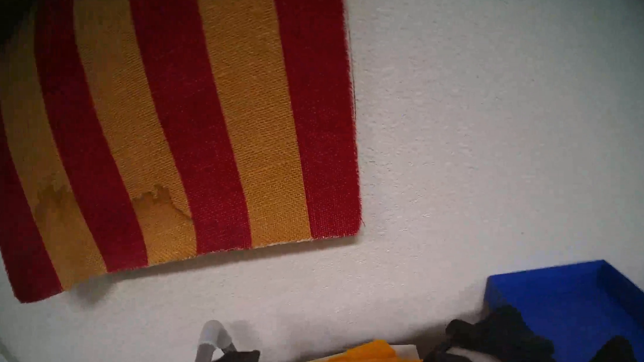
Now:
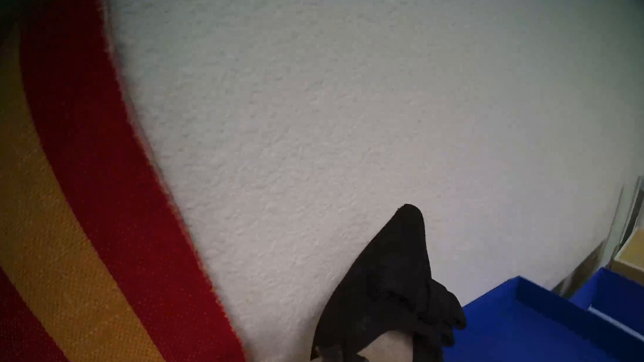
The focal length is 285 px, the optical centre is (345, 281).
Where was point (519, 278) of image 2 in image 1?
[603, 262]
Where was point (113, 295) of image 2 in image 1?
[294, 143]
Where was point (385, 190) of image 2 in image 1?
[500, 127]
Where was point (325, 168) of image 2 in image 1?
[458, 95]
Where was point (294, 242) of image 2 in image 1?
[420, 146]
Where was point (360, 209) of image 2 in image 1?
[476, 136]
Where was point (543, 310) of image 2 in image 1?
[617, 297]
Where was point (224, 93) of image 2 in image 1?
[403, 29]
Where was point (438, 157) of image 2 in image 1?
[548, 115]
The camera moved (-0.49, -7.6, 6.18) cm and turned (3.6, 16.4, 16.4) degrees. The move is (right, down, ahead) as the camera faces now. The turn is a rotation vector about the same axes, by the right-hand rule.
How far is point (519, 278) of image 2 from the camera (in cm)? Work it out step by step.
Same point in image 1: (603, 262)
Lens distortion: too large to triangulate
Depth ≈ 34.0 cm
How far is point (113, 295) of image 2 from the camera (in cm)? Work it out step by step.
Same point in image 1: (294, 143)
Lens distortion: too large to triangulate
Depth ≈ 13.1 cm
